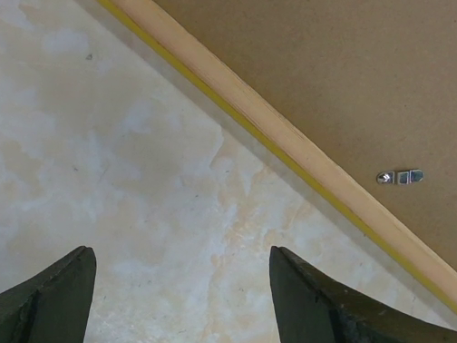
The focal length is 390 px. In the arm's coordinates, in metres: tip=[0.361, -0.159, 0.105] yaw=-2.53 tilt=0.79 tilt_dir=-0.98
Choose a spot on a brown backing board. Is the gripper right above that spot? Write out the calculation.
Brown backing board: at (411, 75)
Going straight down, the gripper lands at: (178, 227)
Error right in the image ~ 0.136 m
Error up in the image ~ 0.089 m
Image right, in the arm's axes = (cos(yaw), sin(yaw)) = (cos(-2.53), sin(-2.53)) = (-0.819, -0.574)
Image up, in the arm's axes = (-sin(yaw), cos(yaw)) = (0.574, -0.819)
Move = error right * image right + error up * image up = 0.136 * (-0.819, -0.574) + 0.089 * (0.574, -0.819) = (-0.060, -0.151) m
Goal = tip + move = (0.361, -0.159) + (-0.060, -0.151) = (0.301, -0.310) m
Distance to move = sqrt((-0.060)**2 + (-0.151)**2) = 0.162 m
Lined up (within 0.02 m)? 0.162 >= 0.02, so no
